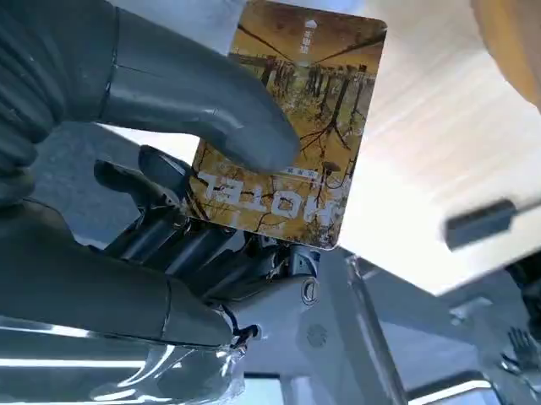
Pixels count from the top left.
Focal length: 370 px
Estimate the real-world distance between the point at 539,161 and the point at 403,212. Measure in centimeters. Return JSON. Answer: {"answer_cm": 13.6}
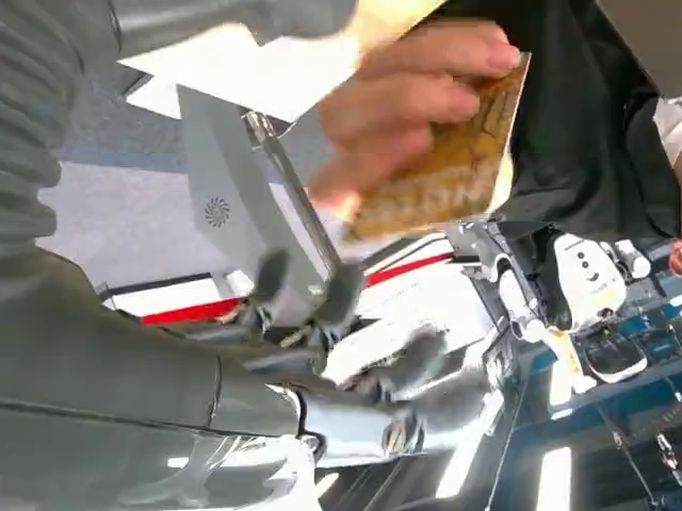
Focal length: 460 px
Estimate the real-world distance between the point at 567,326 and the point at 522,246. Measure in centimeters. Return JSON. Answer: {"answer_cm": 36.5}
